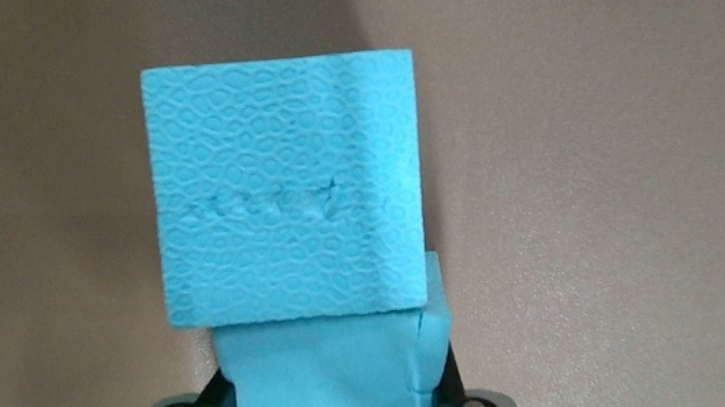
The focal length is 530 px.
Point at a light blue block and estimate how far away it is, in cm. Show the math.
Location: (287, 161)
Opposite edges: (155, 199), (418, 178)
Size in pixels = sqrt((418 - 155)**2 + (199 - 178)**2) = 264 px
Actual size ~ 6.0 cm
Distance = focal length * actual size / size in pixels = 530 * 6.0 / 264 = 12.0 cm
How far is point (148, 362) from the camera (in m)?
0.185
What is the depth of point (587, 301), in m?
0.182
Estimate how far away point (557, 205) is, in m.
0.179
